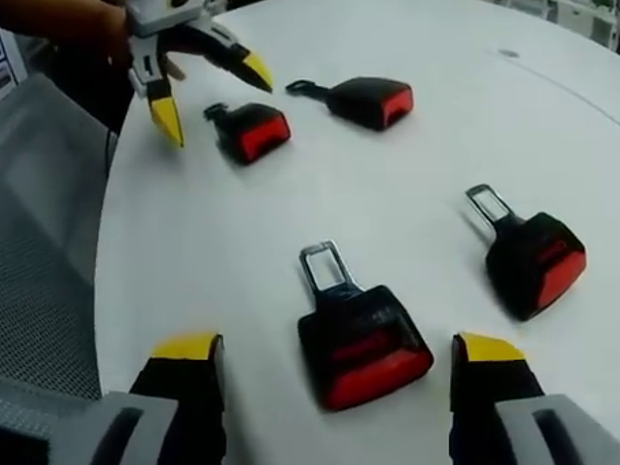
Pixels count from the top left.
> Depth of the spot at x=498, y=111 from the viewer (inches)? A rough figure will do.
~9 in
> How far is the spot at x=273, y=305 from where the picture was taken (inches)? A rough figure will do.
~6 in
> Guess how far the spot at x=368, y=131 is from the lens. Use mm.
~242 mm
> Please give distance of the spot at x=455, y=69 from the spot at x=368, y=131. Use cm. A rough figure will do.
~19 cm
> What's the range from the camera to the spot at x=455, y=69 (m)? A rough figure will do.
~0.30 m
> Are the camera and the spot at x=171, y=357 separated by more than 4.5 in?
No
